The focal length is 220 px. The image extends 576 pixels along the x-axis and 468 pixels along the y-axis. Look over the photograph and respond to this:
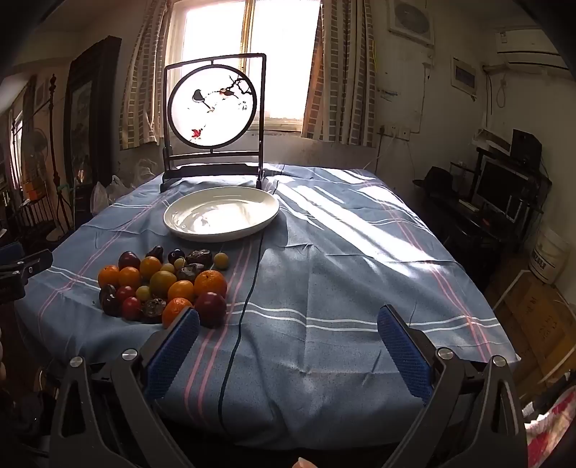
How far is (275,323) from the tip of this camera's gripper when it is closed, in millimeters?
125

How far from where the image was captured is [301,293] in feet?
0.975

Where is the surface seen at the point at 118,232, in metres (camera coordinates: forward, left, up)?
(0.414, 0.409, 0.031)

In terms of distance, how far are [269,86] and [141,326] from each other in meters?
1.483

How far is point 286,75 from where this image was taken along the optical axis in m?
1.126

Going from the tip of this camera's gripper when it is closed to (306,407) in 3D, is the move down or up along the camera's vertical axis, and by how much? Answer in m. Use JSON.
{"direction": "down", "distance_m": 0.106}

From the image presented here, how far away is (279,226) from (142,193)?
0.517 metres

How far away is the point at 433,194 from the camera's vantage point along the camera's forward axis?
1.108 m

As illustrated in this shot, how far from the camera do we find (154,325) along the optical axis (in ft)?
0.699

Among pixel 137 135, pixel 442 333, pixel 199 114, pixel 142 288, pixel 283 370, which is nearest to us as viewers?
pixel 283 370

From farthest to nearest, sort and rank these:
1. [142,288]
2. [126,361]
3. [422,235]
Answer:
[422,235], [142,288], [126,361]

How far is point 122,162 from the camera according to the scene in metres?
1.304

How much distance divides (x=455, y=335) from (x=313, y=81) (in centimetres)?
131.2

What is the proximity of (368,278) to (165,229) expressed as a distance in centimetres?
41.4

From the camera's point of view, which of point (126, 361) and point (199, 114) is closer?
point (126, 361)

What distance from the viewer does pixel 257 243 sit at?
39.5 centimetres

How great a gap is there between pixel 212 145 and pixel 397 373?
2.522ft

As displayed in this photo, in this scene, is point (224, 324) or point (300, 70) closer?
point (224, 324)

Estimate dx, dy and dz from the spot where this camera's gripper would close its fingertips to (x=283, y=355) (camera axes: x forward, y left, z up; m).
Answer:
(0.072, 0.007, -0.073)

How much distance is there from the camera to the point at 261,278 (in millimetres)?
320

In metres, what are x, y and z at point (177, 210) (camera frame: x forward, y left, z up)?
(0.473, 0.265, 0.083)

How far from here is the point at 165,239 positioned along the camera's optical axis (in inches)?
15.72

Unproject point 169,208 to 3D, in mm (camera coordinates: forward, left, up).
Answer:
(452, 275, 85)

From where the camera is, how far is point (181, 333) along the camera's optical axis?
89 mm

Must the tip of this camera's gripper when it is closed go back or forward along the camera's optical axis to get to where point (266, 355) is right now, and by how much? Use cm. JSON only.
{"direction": "forward", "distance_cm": 6.9}

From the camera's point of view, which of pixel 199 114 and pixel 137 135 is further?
pixel 137 135

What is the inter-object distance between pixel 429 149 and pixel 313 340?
158.5cm
